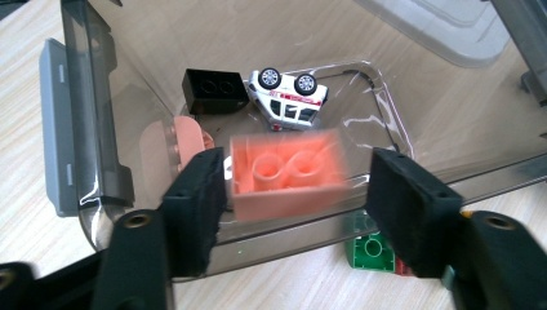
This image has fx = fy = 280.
The camera is separated from the bin near (83, 129) by 11.4 cm.
The camera is separated from the surface at (8, 120) by 24.2 cm.
The camera is separated from the surface at (290, 31) by 28.4 cm.
The camera is separated from the surface at (111, 35) by 14.7 cm.
